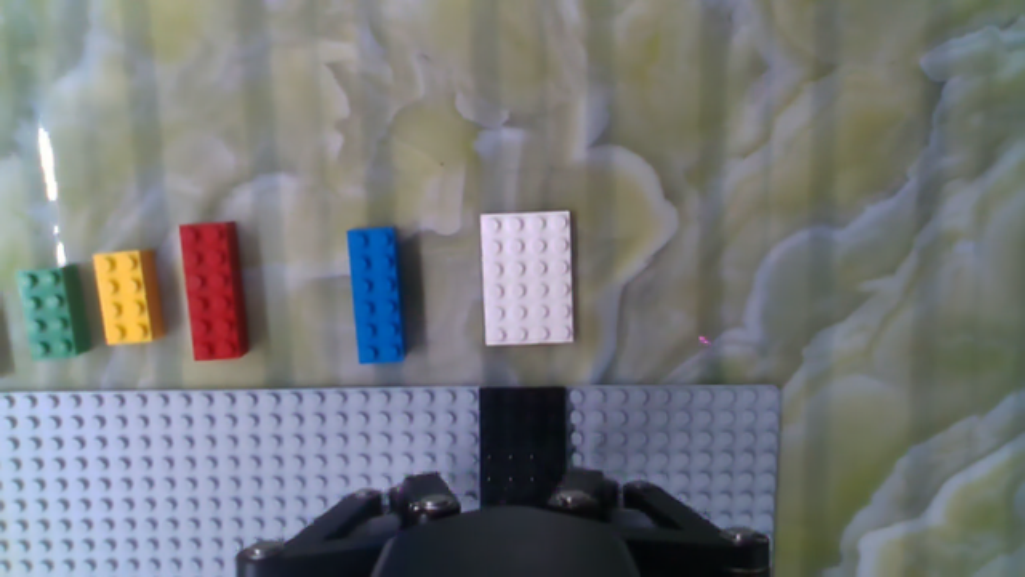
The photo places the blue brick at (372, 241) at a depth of 25cm.
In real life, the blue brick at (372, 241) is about 5cm long.
